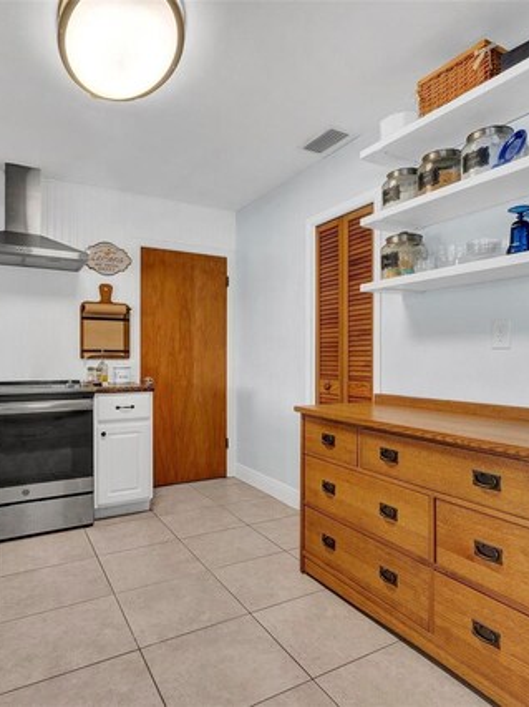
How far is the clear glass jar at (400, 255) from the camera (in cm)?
233.8
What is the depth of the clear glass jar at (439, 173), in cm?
207.0
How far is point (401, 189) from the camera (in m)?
2.295
